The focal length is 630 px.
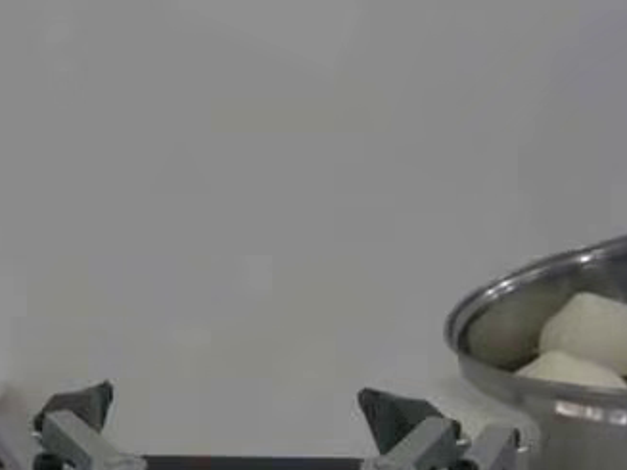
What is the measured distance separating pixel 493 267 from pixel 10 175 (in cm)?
54.7

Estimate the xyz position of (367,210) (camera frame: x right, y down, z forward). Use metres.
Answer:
(0.055, -0.027, 0.699)

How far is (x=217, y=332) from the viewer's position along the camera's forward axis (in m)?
0.711

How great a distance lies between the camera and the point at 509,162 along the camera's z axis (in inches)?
27.39

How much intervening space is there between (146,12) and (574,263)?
0.483 m

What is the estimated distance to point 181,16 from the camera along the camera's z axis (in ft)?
2.187

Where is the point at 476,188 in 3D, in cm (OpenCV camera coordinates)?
(16.7, -4.8, 69.9)

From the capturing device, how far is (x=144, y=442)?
723 mm

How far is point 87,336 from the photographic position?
0.705 meters

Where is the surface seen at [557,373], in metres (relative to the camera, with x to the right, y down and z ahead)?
(0.154, 0.089, 0.434)

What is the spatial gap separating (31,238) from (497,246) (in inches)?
20.38

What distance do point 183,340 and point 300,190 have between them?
0.216 meters

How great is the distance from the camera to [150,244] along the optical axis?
2.283 ft

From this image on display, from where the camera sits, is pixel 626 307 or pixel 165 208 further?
pixel 165 208

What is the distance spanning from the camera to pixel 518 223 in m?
0.706

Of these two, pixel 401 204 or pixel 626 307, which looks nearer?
pixel 626 307

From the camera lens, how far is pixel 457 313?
1.529 ft

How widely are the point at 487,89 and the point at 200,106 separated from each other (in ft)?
0.984

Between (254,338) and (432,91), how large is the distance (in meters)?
0.328

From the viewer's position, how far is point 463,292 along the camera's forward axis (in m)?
0.716

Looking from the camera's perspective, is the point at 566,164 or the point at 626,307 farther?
the point at 566,164
